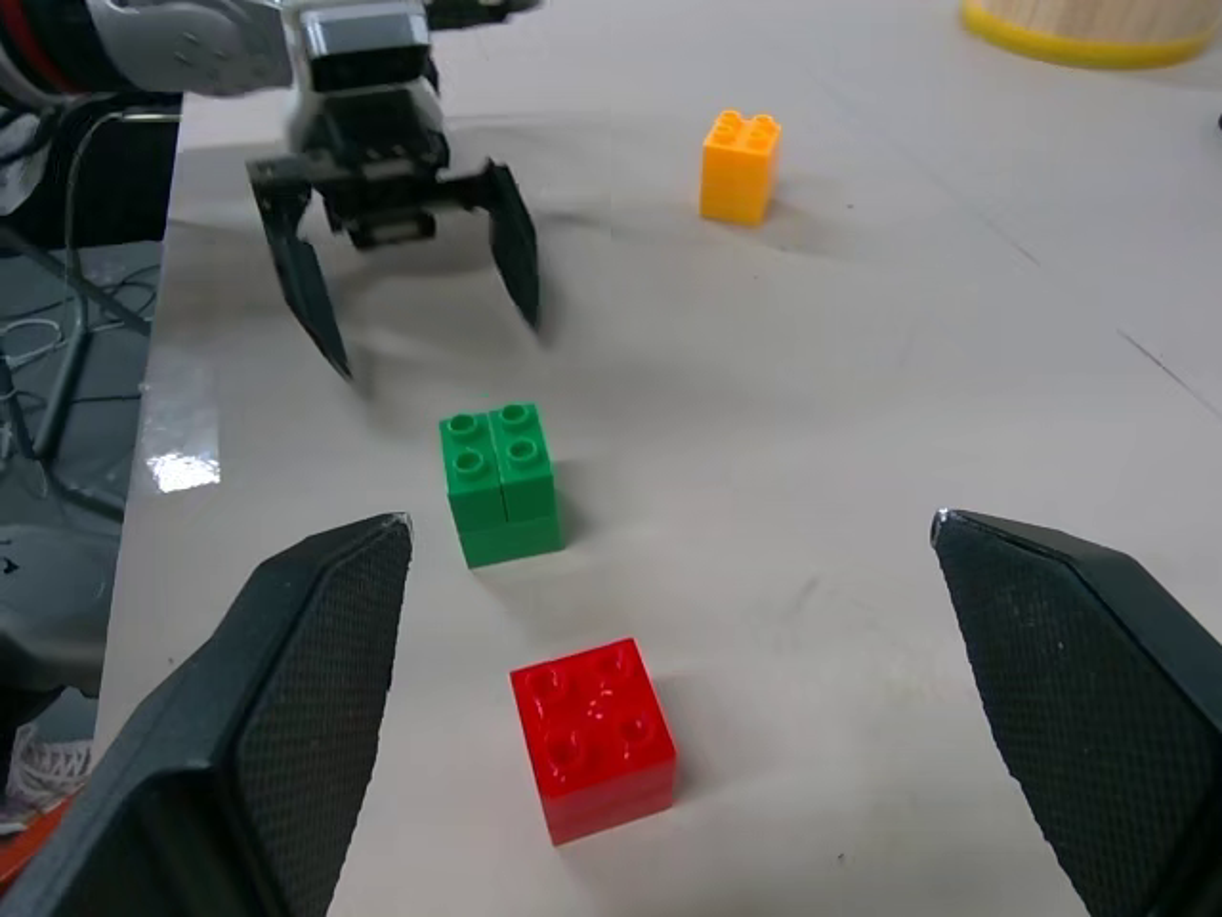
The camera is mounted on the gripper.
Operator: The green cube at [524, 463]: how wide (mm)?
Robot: 14 mm
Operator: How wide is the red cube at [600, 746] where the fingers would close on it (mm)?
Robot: 29 mm
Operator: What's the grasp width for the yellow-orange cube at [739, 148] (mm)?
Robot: 32 mm
